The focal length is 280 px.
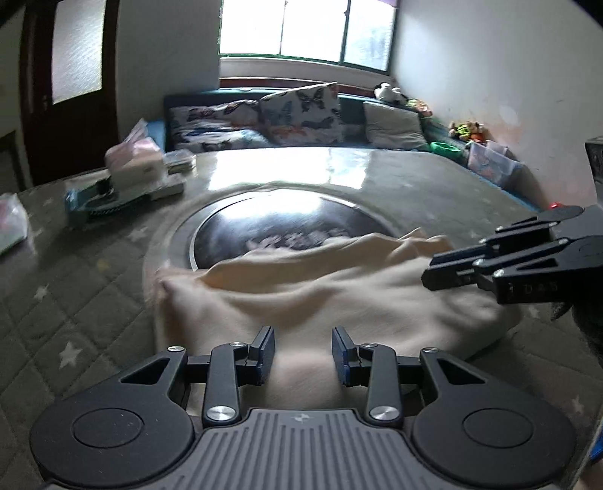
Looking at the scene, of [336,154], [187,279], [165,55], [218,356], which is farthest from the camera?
[165,55]

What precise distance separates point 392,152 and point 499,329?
1.982 feet

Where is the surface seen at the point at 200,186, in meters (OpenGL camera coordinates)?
(-0.154, 0.118, -0.389)

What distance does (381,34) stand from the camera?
2.407 metres

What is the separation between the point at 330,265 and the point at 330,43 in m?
3.229

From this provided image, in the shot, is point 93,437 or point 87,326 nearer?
point 93,437

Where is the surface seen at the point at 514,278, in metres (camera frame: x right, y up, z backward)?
(0.120, -0.008, -0.127)

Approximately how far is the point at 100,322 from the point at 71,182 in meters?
0.424

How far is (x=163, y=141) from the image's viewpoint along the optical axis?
1.334 m

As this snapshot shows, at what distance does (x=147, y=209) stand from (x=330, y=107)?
1.974m

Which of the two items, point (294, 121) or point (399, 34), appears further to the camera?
point (399, 34)

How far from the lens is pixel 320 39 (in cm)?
229.3

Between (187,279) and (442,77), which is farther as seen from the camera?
(442,77)

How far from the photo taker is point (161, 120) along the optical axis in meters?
1.536

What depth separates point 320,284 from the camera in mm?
208

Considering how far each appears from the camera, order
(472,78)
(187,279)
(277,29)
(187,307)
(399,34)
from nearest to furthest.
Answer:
(187,307)
(187,279)
(472,78)
(277,29)
(399,34)

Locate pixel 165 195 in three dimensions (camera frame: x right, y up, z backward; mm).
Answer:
(-191, 97, -348)

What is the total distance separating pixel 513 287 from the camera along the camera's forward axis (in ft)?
0.421

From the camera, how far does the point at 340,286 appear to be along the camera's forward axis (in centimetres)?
21.0

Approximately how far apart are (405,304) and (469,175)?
2.073 feet

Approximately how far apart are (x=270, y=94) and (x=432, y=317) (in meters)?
2.044

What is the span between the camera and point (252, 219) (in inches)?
12.91

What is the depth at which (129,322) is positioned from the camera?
0.615 feet
